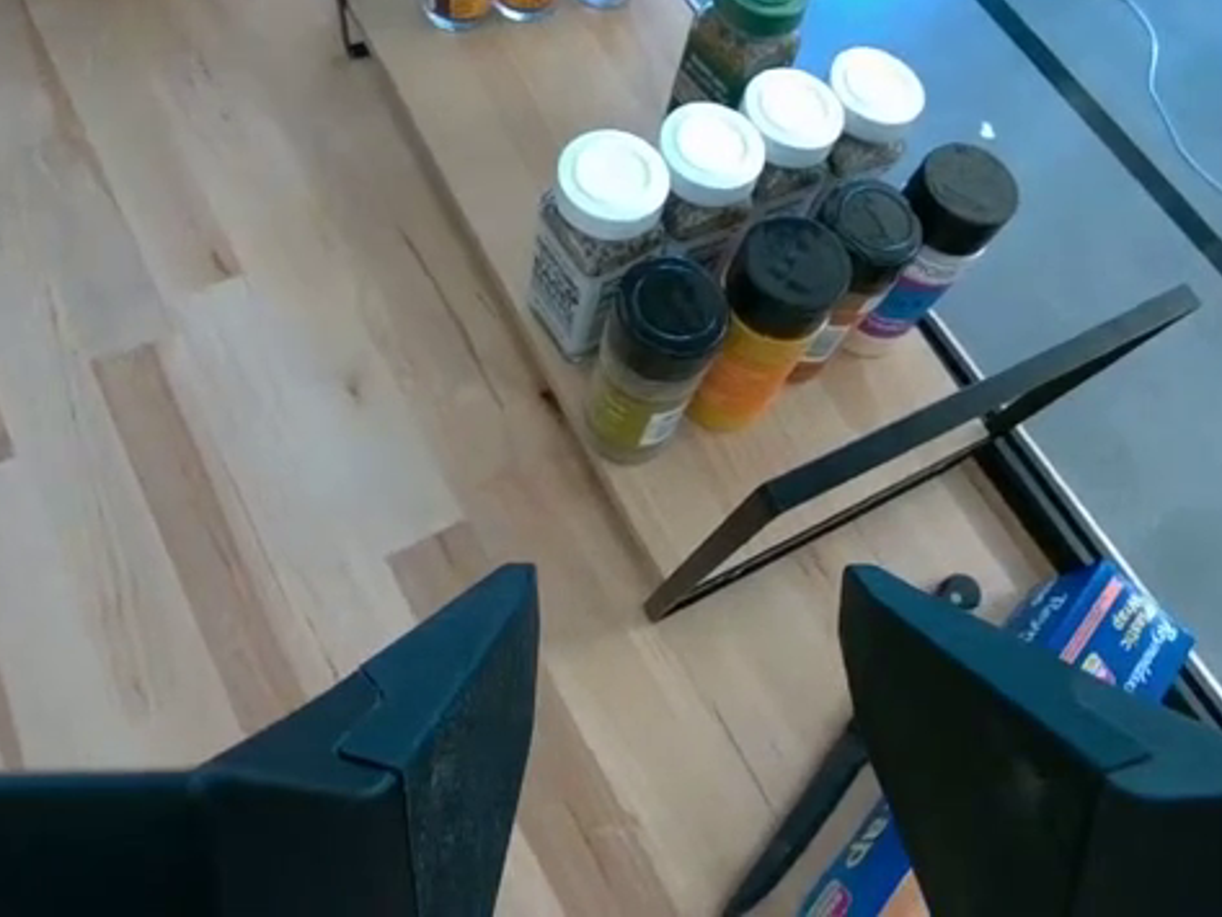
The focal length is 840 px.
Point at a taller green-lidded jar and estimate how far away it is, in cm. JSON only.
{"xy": [745, 27], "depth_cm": 38.7}
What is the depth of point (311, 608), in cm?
39.3
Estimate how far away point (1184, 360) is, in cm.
158.5
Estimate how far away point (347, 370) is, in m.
0.44
